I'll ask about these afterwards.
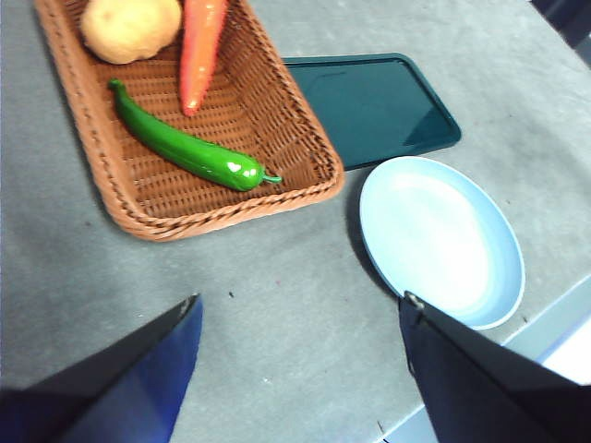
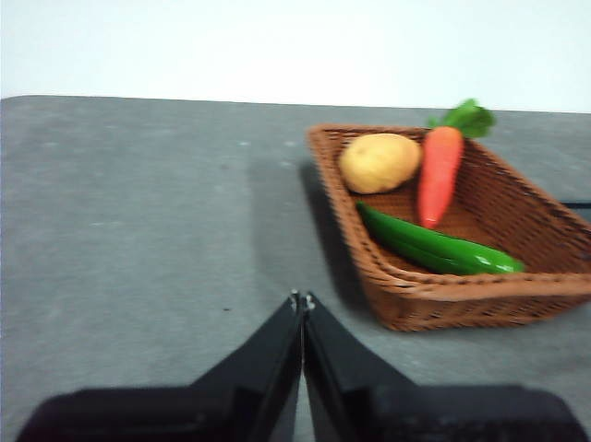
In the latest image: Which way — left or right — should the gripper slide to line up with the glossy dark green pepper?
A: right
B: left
A
